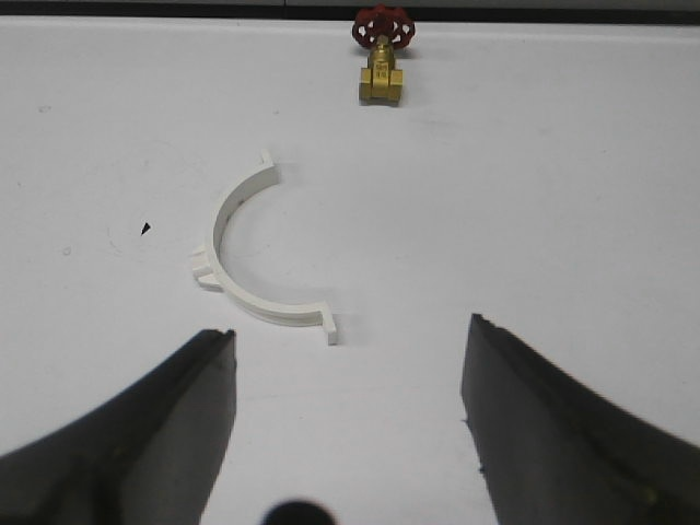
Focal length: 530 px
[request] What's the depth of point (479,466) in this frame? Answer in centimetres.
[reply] 29.5 centimetres.
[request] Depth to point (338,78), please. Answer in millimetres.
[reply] 455 millimetres.
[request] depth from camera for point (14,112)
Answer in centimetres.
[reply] 42.8 centimetres.
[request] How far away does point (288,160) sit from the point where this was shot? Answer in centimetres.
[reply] 40.8 centimetres.
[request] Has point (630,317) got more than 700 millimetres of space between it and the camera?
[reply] No.
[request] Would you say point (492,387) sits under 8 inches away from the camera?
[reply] Yes.
